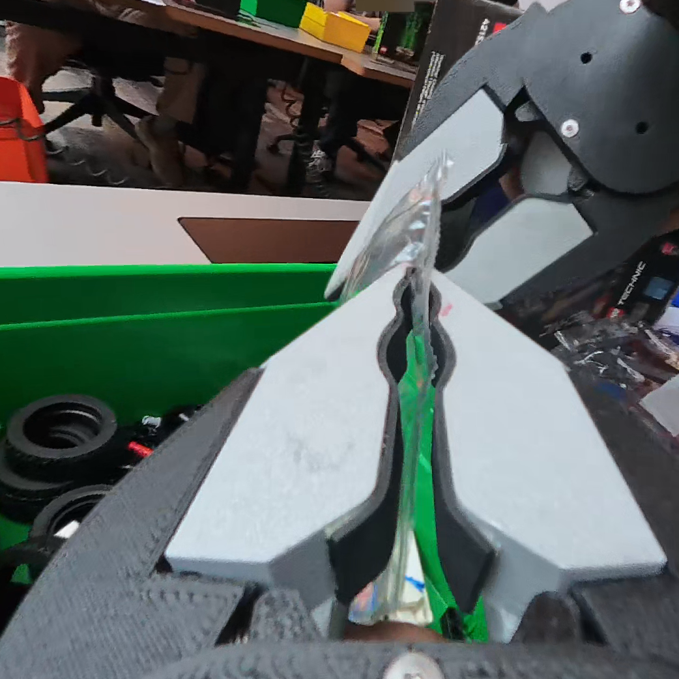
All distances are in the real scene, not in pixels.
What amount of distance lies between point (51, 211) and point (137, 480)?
1.592ft

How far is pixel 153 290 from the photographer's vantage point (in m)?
0.276

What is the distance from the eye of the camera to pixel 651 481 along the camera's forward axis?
69 mm

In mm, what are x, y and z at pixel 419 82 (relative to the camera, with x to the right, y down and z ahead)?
(50, -151, 296)

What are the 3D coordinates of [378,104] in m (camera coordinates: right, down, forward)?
(0.205, -1.084, 2.361)

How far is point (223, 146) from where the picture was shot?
7.427 feet

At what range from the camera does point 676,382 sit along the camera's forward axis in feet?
1.524

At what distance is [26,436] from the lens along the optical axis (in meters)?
0.262

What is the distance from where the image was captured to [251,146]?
7.177ft

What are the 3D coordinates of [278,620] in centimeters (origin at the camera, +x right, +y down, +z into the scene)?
(-0.6, 3.1, 6.1)

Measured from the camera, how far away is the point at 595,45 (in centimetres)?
15.7

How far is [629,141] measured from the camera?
155 millimetres

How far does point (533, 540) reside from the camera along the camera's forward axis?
65mm
